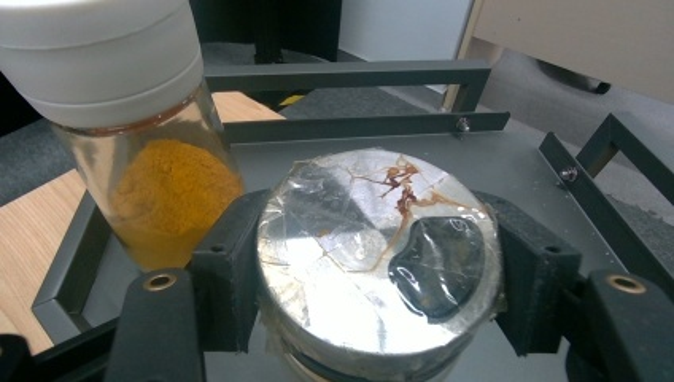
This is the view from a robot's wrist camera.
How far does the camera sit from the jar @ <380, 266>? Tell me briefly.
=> From the viewpoint of this photo, the jar @ <380, 266> is 0.073 m away.
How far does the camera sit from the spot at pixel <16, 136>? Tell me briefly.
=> From the viewpoint of this photo, the spot at pixel <16, 136> is 1.278 m away.
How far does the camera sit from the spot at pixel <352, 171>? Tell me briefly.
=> From the viewpoint of this photo, the spot at pixel <352, 171> is 0.086 m away.
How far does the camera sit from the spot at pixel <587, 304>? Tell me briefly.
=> From the viewpoint of this photo, the spot at pixel <587, 304> is 0.062 m away.
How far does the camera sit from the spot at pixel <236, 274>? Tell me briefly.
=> From the viewpoint of this photo, the spot at pixel <236, 274> is 0.070 m away.
